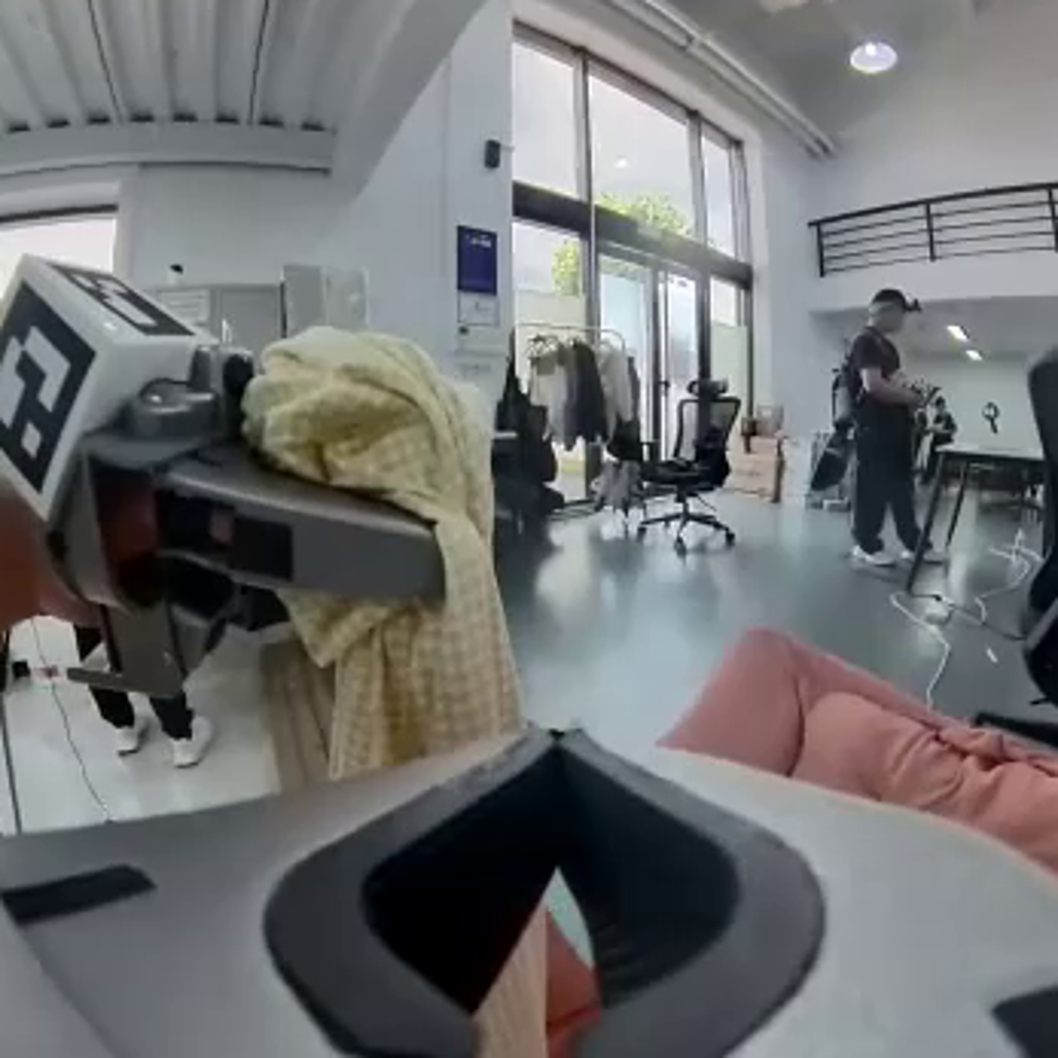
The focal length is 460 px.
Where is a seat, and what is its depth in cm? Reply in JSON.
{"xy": [705, 422], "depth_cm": 336.9}
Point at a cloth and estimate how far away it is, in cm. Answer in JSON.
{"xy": [446, 647], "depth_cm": 14.8}
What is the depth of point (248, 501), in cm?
12.3
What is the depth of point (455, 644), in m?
0.148
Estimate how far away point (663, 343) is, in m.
4.541
